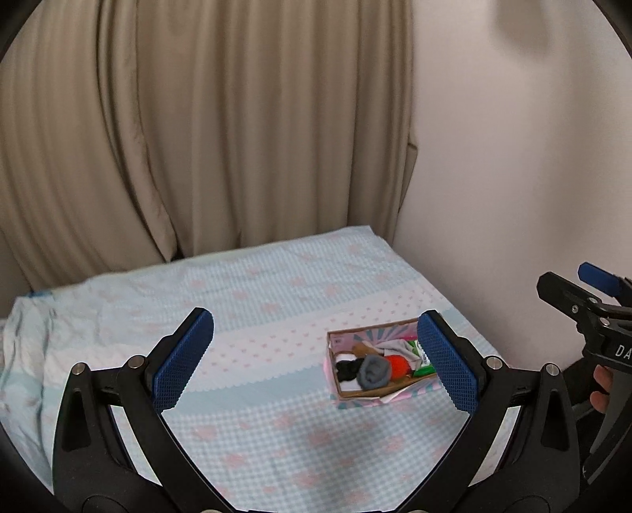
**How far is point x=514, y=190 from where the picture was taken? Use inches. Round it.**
The depth is 21 inches.

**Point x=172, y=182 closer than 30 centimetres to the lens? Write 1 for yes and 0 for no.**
0

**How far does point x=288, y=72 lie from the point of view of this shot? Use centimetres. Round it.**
70 centimetres, roughly.

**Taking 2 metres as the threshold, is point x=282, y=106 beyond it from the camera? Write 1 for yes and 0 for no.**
0

